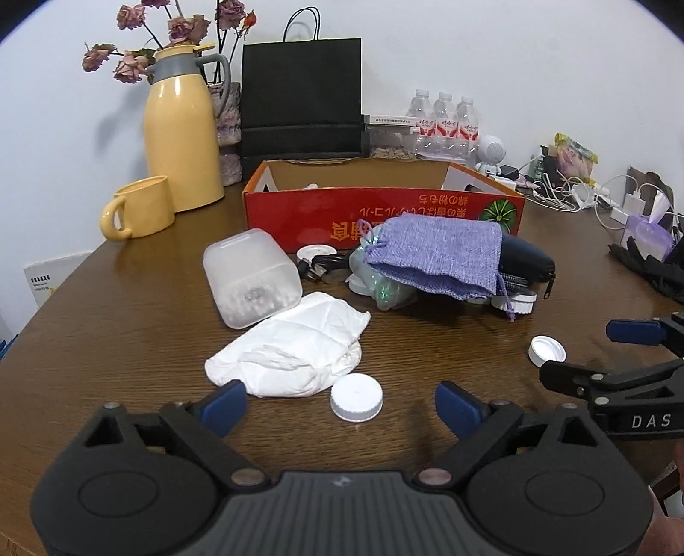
- Can you work out the 3D position of the yellow mug relative to the camera? Please use x right, y down, z forward and give the numbers in inches.
= (-11.7, -6.1, 15.3)
- Express the location of the white screw lid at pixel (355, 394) relative to the camera as a 3D vector in inches, with the axes being x right, y down, z forward.
= (0.3, 1.9, 6.8)
